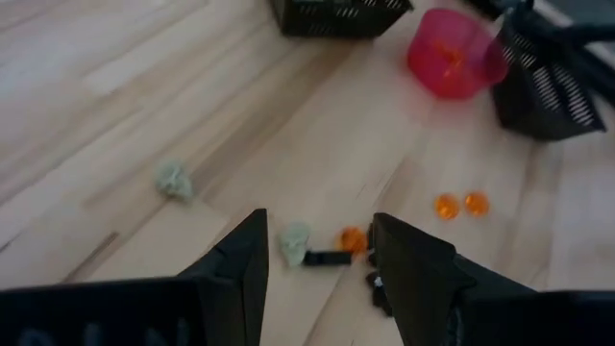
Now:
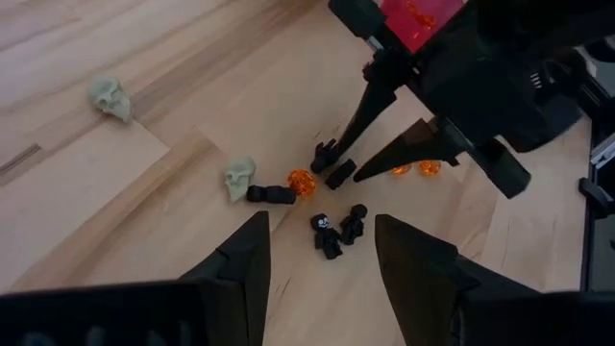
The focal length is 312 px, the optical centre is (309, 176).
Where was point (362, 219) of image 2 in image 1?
hidden
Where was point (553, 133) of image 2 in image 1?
moved
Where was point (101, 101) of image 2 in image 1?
[166, 186]
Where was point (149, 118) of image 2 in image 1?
[207, 192]
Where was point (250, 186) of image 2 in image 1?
[307, 252]
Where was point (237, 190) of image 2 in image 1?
[295, 257]
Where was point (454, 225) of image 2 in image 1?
[512, 266]
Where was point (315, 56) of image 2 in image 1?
[352, 108]
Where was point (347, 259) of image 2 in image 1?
hidden
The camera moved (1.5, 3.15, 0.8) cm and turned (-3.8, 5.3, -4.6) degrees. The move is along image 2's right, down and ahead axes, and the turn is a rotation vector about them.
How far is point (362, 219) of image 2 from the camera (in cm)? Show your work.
Match in image 1: hidden, so can't triangulate
Depth by eye ≈ 26.8 cm
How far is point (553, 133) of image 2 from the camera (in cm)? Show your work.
Match in image 1: it moved, so can't triangulate
Depth by eye ≈ 17.1 cm
